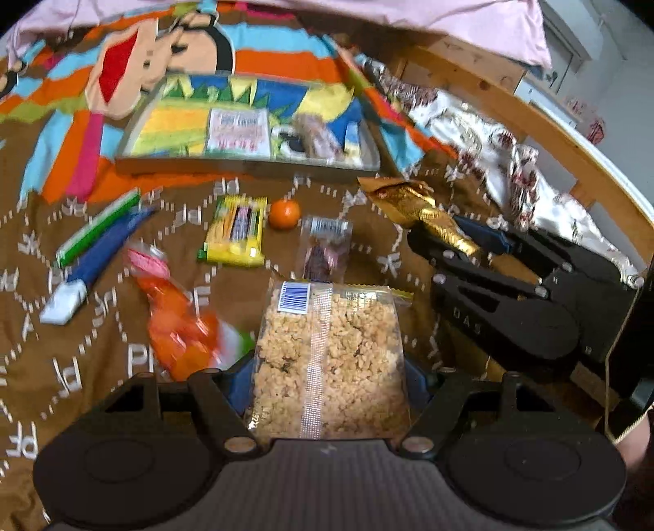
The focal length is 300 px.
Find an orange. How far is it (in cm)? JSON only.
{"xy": [285, 210], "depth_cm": 30.2}
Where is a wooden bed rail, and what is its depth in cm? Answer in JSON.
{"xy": [473, 89], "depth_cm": 50.4}
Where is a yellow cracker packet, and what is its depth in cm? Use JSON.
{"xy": [232, 240], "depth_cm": 25.9}
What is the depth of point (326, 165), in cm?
36.0
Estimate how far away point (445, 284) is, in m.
0.151
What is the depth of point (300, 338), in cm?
13.6
